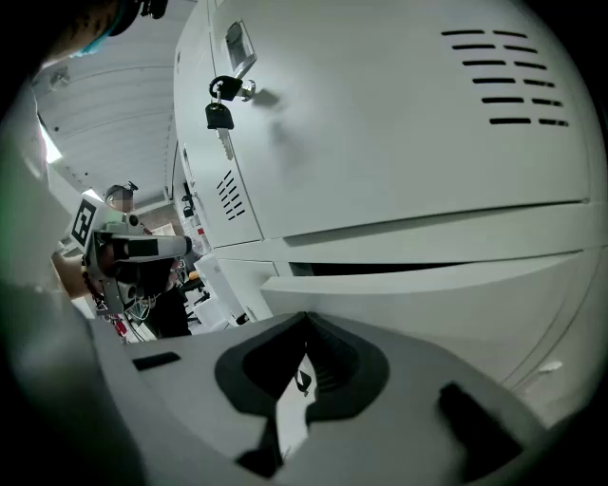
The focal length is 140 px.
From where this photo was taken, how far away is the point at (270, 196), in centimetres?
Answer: Roughly 12.3 cm.
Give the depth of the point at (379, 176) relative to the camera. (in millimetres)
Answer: The point at (379, 176) sits about 70 mm away.
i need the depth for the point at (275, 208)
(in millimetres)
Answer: 125 mm, roughly.
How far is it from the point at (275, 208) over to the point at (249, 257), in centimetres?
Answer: Roughly 12.9 cm.
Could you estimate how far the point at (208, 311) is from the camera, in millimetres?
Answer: The depth is 1298 mm.
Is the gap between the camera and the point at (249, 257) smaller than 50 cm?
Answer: Yes
